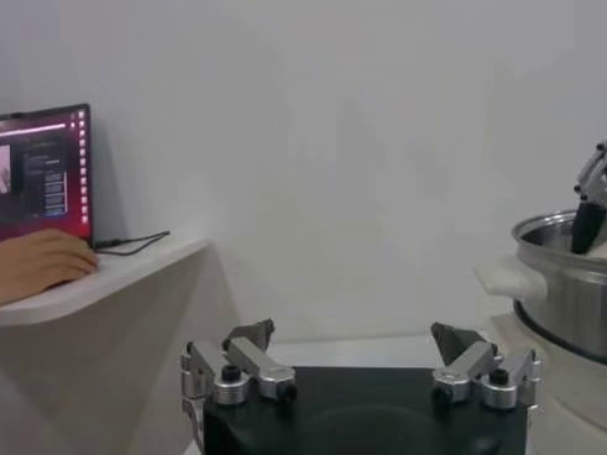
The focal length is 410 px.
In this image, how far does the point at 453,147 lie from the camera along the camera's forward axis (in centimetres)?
62.9

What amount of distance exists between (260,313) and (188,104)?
0.386 meters

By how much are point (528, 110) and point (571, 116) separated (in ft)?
0.211

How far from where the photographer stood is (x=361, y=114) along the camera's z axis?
2.144ft

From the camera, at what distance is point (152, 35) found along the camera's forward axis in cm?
71.5

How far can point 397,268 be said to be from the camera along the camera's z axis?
0.675m

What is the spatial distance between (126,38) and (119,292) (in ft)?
1.493

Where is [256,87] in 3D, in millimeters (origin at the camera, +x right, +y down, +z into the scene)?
(-77, -233, 686)

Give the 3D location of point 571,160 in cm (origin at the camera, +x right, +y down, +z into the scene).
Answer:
(41.3, -10.4, 58.9)

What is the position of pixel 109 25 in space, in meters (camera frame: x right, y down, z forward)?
(-0.334, -0.349, 0.731)

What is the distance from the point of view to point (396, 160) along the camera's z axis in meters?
0.651

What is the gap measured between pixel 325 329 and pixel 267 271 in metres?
0.145

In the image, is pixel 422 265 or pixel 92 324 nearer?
pixel 422 265

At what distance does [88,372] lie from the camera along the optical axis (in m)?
0.843

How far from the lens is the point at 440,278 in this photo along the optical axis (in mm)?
661

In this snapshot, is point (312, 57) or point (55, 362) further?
point (55, 362)

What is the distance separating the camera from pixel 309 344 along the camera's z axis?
706 millimetres

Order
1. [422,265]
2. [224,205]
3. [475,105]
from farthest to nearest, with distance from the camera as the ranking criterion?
[224,205], [422,265], [475,105]

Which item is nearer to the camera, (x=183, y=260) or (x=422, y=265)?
(x=422, y=265)

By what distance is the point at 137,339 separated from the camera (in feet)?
2.643

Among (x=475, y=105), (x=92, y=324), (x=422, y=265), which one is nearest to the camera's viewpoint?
(x=475, y=105)

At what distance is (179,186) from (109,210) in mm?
151

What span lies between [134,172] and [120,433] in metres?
0.529
